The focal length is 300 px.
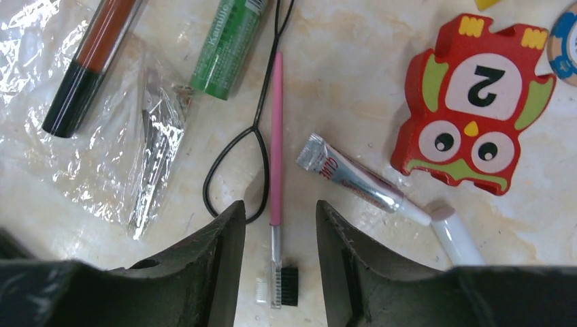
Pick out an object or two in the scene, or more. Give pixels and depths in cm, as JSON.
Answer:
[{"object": "pink wand", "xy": [276, 136], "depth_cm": 14.6}]

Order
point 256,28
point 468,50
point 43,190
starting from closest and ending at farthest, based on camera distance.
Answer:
point 468,50 → point 256,28 → point 43,190

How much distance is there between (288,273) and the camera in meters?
0.159

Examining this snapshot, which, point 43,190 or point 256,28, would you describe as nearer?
point 256,28

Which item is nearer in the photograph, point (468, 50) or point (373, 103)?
point (468, 50)

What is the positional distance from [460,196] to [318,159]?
0.245 feet

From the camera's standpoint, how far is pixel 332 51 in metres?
0.139

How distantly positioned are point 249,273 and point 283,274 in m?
0.019

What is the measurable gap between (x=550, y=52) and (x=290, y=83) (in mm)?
118

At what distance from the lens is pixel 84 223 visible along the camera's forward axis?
16.6 centimetres

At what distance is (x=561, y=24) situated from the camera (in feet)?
0.420

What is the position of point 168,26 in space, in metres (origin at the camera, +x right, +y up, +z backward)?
(-0.059, 0.068, -0.143)

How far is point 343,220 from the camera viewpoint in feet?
0.379

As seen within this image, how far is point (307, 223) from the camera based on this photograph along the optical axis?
155mm

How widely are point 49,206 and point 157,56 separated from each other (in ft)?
0.349

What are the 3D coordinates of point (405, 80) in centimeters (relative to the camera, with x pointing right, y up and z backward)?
(5.5, 4.0, -13.9)

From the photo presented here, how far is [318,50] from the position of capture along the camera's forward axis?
14.0 cm

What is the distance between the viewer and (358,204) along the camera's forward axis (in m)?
0.152
